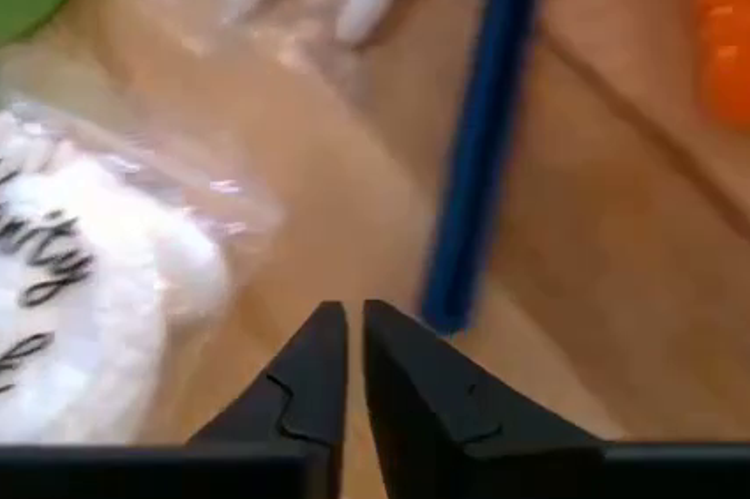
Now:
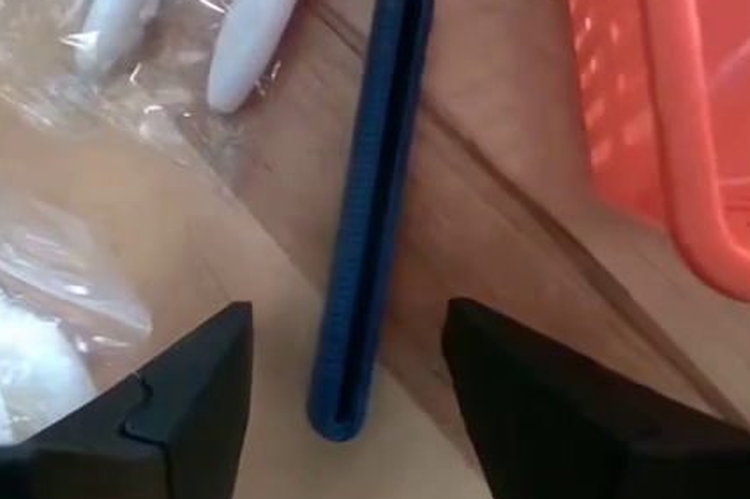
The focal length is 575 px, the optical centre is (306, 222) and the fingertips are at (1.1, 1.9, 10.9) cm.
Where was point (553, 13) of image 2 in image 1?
out of view
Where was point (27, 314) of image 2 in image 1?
[179, 208]
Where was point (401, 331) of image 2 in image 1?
[510, 238]
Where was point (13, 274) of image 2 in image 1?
[169, 173]
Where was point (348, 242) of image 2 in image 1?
[463, 155]
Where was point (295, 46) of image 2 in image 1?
out of view
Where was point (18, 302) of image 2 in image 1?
[172, 201]
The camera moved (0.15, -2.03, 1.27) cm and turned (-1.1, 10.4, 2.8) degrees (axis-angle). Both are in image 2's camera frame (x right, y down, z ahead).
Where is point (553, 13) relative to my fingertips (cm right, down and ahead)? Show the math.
Match in image 1: out of view, so can't triangulate
Depth ≈ 10.7 cm
Right of the camera = (x - centre x) · depth / focal length = (553 - 306) · 10.7 / 575 = 4.6 cm
Down from the camera = (y - centre y) · depth / focal length = (13 - 222) · 10.7 / 575 = -3.9 cm
From the fingertips = (right, down, depth) - fingertips = (4.6, -3.9, 10.7) - (1.1, 1.9, 10.9) = (3.5, -5.8, -0.2) cm
Would the fingertips close on that exact spot? no
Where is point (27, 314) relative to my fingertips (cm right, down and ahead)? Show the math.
Match in image 1: (179, 208)
Lens distortion: small
Without the rotation = (179, 208) rotated by (1.1, -10.4, -2.8) degrees = (63, 205)
Parallax in y = 205 - 314 = -109 px
Pixels from centre = 205 - 222 = -17 px
Depth = (focal length · move down - pixels from centre · move ahead) / parallax = (575 · (-2.03) - (-17) · 1.27) / (-109) = (-1167.25 - (-21.59)) / (-109) = -1145.66 / (-109) = 10.5 cm
Right of the camera = (x - centre x) · depth / focal length = (27 - 306) · 10.5 / 575 = -5.1 cm
Down from the camera = (y - centre y) · depth / focal length = (314 - 222) · 10.5 / 575 = 1.7 cm
From the fingertips = (right, down, depth) - fingertips = (-5.1, 1.7, 10.5) - (1.1, 1.9, 10.9) = (-6.2, -0.2, -0.4) cm
Would the fingertips close on that exact spot? no
